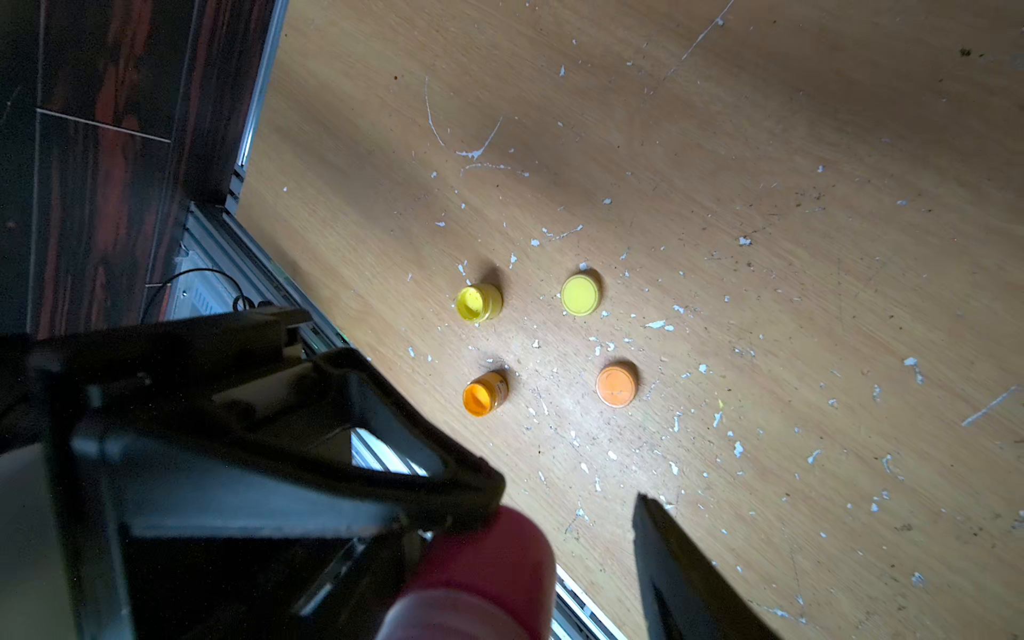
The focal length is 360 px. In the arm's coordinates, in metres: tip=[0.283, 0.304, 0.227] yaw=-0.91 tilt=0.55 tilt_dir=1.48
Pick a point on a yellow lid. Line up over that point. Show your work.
Yellow lid: at (580, 295)
Spot straight below the gripper: (520, 521)
Offset right in the picture ≈ -0.040 m, after correcting for the viewing angle (in raw pixels, the point is right of the landing spot)
Offset up in the picture ≈ 0.048 m
Picture right, in the arm's axes = (cos(yaw), sin(yaw)) = (cos(-0.91), sin(-0.91)) = (0.614, -0.790)
Picture up, in the arm's axes = (-sin(yaw), cos(yaw)) = (0.790, 0.614)
Move = offset right × picture right + offset up × picture up = -0.040 × (0.614, -0.790) + 0.048 × (0.790, 0.614) = (0.013, 0.061) m
Goal = tip + move = (0.283, 0.304) + (0.013, 0.061) = (0.296, 0.365) m
Length of the move = √(0.013² + 0.061²) = 0.062 m
Already lined up (within 0.02 m)? 0.062 ≥ 0.02, so no
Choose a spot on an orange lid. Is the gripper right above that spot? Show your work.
Orange lid: at (616, 385)
Spot straight below the gripper: (520, 521)
Offset right in the picture ≈ -0.008 m, after correcting for the viewing angle (in raw pixels, the point is right of the landing spot)
Offset up in the picture ≈ -0.020 m, after correcting for the viewing angle (in raw pixels, the point is above the landing spot)
Picture right, in the arm's axes = (cos(yaw), sin(yaw)) = (cos(-0.91), sin(-0.91)) = (0.614, -0.790)
Picture up, in the arm's axes = (-sin(yaw), cos(yaw)) = (0.790, 0.614)
Move = offset right × picture right + offset up × picture up = -0.008 × (0.614, -0.790) + (-0.020) × (0.790, 0.614) = (-0.021, -0.006) m
Goal = tip + move = (0.283, 0.304) + (-0.021, -0.006) = (0.262, 0.298) m
Length of the move = √((-0.021)² + (-0.006)²) = 0.022 m
Lined up (within 0.02 m)? 0.022 ≥ 0.02, so no
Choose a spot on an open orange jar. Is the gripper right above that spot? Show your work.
Open orange jar: at (484, 393)
Spot straight below the gripper: (520, 521)
Offset right in the picture ≈ -0.121 m
Offset up in the picture ≈ -0.037 m, after correcting for the viewing angle (in raw pixels, the point is above the landing spot)
Picture right, in the arm's axes = (cos(yaw), sin(yaw)) = (cos(-0.91), sin(-0.91)) = (0.614, -0.790)
Picture up, in the arm's axes = (-sin(yaw), cos(yaw)) = (0.790, 0.614)
Move = offset right × picture right + offset up × picture up = -0.121 × (0.614, -0.790) + (-0.037) × (0.790, 0.614) = (-0.104, 0.073) m
Goal = tip + move = (0.283, 0.304) + (-0.104, 0.073) = (0.179, 0.377) m
Length of the move = √((-0.104)² + 0.073²) = 0.127 m
Lined up (within 0.02 m)? 0.127 ≥ 0.02, so no
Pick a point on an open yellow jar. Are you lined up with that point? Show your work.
Open yellow jar: at (479, 303)
Spot straight below the gripper: (520, 521)
Offset right in the picture ≈ -0.130 m
Offset up in the picture ≈ 0.039 m
Picture right, in the arm's axes = (cos(yaw), sin(yaw)) = (cos(-0.91), sin(-0.91)) = (0.614, -0.790)
Picture up, in the arm's axes = (-sin(yaw), cos(yaw)) = (0.790, 0.614)
Move = offset right × picture right + offset up × picture up = -0.130 × (0.614, -0.790) + 0.039 × (0.790, 0.614) = (-0.049, 0.127) m
Goal = tip + move = (0.283, 0.304) + (-0.049, 0.127) = (0.234, 0.431) m
Length of the move = √((-0.049)² + 0.127²) = 0.136 m
Lined up (within 0.02 m)? 0.136 ≥ 0.02, so no
